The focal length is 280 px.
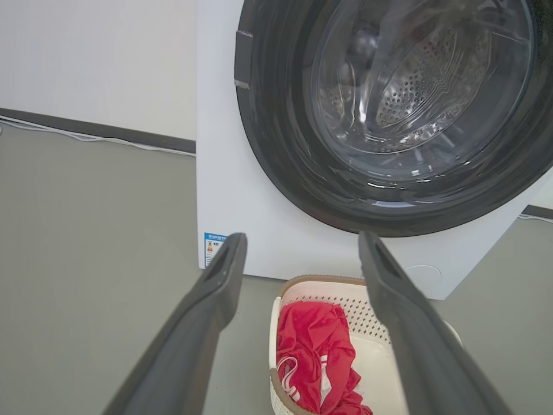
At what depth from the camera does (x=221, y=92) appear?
397 mm

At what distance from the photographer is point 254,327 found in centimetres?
58.1

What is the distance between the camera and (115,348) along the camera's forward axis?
52.4 cm

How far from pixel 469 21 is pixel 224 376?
0.666 meters

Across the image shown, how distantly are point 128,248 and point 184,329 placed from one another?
0.708m

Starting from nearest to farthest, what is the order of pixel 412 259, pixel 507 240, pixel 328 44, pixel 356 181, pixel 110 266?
pixel 328 44 → pixel 356 181 → pixel 412 259 → pixel 110 266 → pixel 507 240

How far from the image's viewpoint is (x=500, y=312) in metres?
0.695

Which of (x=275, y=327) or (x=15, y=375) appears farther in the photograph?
(x=15, y=375)

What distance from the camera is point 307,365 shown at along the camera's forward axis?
1.506 ft

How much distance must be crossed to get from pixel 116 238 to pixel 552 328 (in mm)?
1152

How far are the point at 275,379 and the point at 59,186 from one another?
2.628 ft

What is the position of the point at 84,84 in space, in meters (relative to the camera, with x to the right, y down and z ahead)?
(-0.617, -0.397, 0.943)

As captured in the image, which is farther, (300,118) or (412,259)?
(412,259)

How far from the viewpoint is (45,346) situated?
1.683 feet

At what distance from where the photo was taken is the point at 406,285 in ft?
0.242

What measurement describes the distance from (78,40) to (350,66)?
88.7 centimetres

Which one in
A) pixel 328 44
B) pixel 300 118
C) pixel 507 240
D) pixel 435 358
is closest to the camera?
pixel 435 358

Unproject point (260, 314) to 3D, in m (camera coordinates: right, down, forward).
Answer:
(-0.033, 0.224, 0.603)

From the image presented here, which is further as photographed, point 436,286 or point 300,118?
point 436,286

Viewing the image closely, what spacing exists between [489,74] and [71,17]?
3.468 ft

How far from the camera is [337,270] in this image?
617mm

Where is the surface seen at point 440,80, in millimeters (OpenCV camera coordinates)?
(248, -193, 395)

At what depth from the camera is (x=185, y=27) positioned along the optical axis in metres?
0.801
